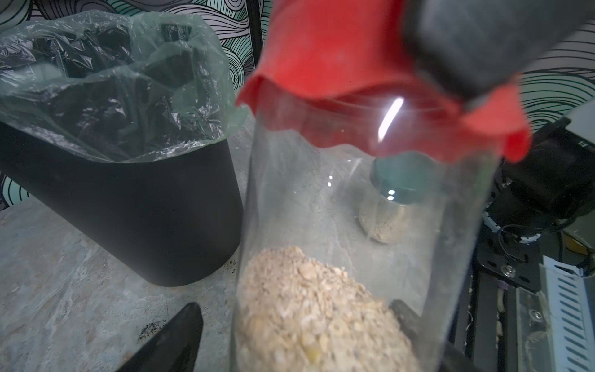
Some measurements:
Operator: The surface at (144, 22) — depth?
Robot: The surface at (144, 22) sits about 23.4 centimetres away.
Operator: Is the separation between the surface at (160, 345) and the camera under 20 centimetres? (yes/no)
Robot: yes
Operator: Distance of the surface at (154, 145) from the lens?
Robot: About 14.5 centimetres from the camera.
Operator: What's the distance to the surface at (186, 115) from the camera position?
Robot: I'd say 15.3 centimetres.
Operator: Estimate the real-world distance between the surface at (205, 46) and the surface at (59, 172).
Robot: roughly 13.4 centimetres
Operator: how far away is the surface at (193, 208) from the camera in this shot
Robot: Looks like 21.5 centimetres.
